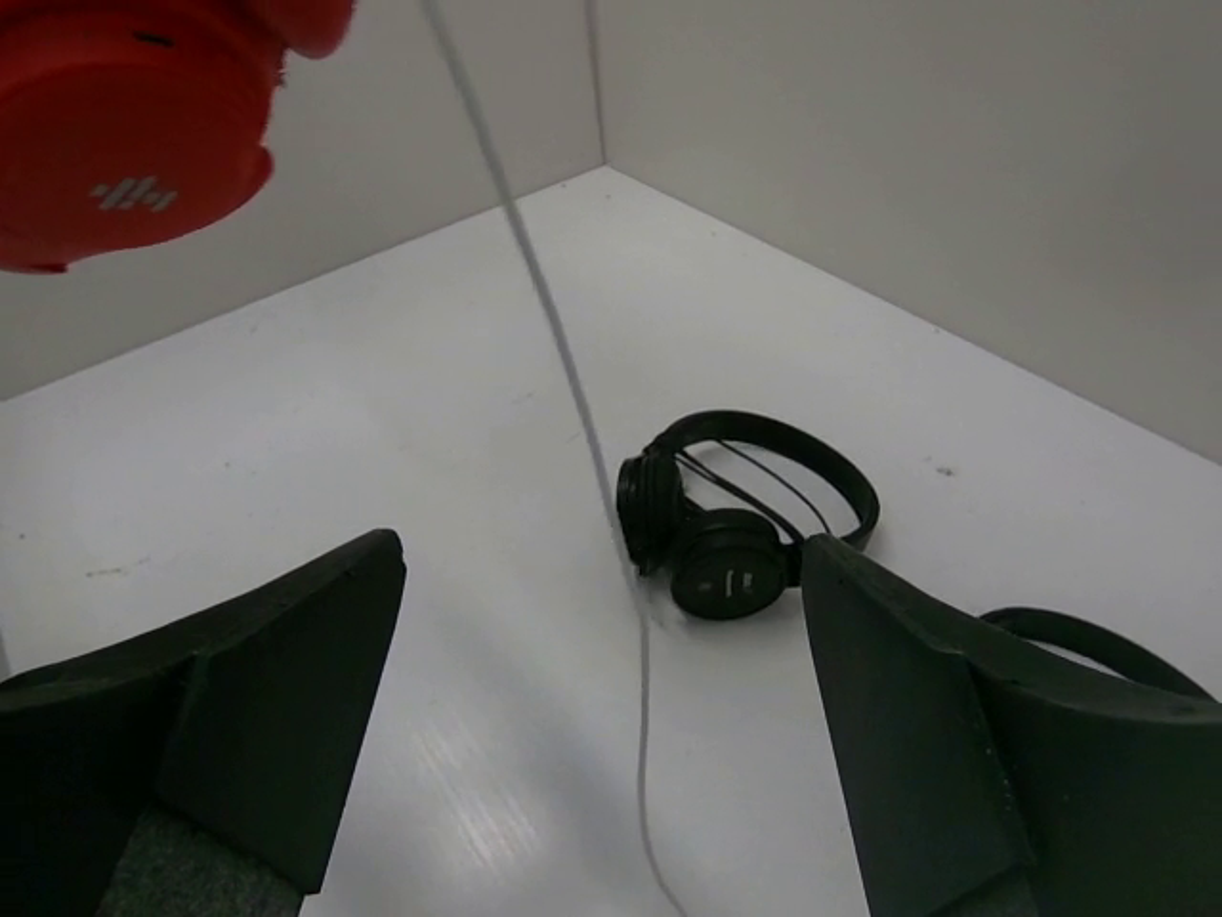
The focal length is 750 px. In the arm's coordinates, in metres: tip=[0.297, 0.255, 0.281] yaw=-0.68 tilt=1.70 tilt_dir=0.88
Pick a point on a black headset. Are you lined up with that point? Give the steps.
Black headset: pixel (732, 568)
Spot straight below the gripper: below the image
Offset right in the image ≈ 0.052 m
Offset up in the image ≈ 0.167 m
Image right, in the arm's axes = (cos(yaw), sin(yaw)) = (cos(-0.68), sin(-0.68)) = (0.778, -0.629)
Image up, in the arm's axes = (-sin(yaw), cos(yaw)) = (0.629, 0.778)
Move = offset right × image right + offset up × image up = 0.052 × (0.778, -0.629) + 0.167 × (0.629, 0.778) = (0.145, 0.097) m
New position = tip + move = (0.297, 0.255) + (0.145, 0.097) = (0.442, 0.352) m
Length of the move = √(0.145² + 0.097²) = 0.174 m
Lined up (within 0.02 m)? 0.174 ≥ 0.02, so no
